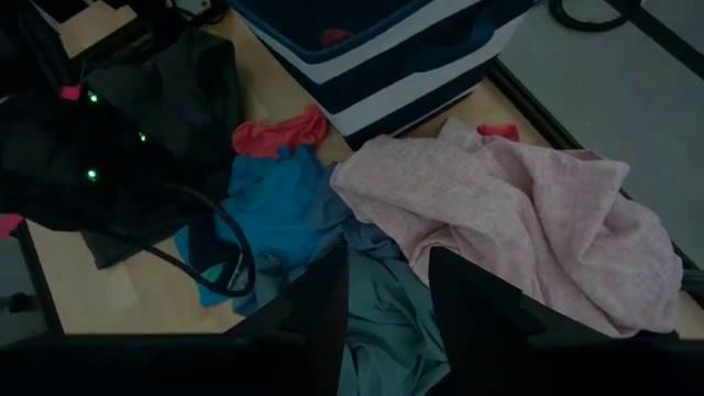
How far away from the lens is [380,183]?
39.2cm

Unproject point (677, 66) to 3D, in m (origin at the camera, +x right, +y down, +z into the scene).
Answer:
(1.127, -0.464, 1.236)

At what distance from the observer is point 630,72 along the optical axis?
1257 mm

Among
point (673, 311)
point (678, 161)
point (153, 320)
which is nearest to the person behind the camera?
point (673, 311)

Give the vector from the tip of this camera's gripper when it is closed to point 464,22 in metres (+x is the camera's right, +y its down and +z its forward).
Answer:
(0.084, -0.170, 0.195)

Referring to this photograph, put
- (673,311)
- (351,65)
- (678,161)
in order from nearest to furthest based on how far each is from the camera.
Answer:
(351,65), (673,311), (678,161)

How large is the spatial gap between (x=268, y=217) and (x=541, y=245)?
330 millimetres

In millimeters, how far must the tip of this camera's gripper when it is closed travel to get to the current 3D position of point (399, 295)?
308

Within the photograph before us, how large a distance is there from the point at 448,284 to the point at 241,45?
0.628 metres

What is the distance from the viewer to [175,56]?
1.786 ft

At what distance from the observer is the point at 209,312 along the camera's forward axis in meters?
0.492

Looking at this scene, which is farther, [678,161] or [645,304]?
[678,161]

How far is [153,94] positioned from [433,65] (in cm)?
45.3

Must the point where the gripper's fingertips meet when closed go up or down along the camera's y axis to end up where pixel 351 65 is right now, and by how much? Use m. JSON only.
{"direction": "up", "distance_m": 0.127}

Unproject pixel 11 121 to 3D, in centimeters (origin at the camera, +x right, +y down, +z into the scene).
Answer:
(-26.2, -5.9, 26.9)

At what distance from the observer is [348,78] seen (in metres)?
0.304

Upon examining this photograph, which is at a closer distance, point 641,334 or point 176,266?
point 641,334

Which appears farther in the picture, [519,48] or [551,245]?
[519,48]

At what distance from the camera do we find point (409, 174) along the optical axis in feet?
1.282

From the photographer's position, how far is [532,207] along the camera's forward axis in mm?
417

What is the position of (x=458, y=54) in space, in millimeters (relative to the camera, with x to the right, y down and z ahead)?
(86, -121, 296)

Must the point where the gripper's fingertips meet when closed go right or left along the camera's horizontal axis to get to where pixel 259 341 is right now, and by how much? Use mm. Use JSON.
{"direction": "left", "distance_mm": 21}

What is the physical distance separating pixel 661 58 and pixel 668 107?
190 millimetres

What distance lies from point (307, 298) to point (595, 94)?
4.973ft

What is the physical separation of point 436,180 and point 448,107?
169mm

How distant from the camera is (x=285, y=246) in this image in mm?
471

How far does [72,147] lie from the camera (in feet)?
0.897
